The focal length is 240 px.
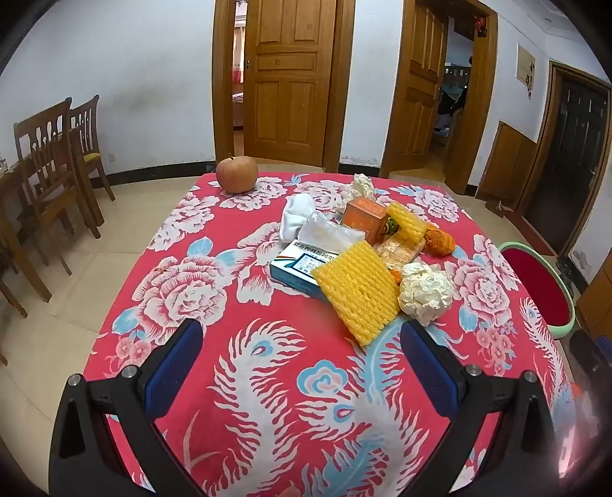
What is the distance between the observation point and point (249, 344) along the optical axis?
0.592 ft

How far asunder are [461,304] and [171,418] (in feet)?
0.986

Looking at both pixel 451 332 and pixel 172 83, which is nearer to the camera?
pixel 451 332

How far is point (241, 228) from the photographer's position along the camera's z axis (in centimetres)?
30.4

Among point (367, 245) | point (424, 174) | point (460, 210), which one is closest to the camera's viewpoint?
point (367, 245)

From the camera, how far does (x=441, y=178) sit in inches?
86.23

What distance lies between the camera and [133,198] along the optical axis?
1.476 m

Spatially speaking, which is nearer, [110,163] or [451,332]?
[451,332]

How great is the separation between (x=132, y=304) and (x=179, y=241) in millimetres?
109

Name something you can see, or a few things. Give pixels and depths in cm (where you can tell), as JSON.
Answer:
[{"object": "blue-white box", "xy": [295, 264], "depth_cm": 22.9}, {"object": "red floral tablecloth", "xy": [268, 382], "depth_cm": 15.6}, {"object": "apple", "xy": [236, 174], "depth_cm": 34.6}, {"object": "crumpled white paper ball", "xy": [427, 291], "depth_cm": 17.8}, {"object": "orange box", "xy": [363, 218], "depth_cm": 25.7}, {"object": "yellow foam net", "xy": [356, 291]}]

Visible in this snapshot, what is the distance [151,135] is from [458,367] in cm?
217.4

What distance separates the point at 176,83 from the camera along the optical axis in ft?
3.995

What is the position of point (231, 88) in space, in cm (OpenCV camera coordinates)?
(-56.6, -129.6, 145.0)

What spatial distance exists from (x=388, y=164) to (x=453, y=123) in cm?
193.4

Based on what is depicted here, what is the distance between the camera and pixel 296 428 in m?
0.130

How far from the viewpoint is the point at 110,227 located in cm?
119.6

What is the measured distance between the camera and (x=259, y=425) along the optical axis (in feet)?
0.423

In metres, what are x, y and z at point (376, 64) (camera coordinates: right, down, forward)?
(0.523, -1.347, 1.215)
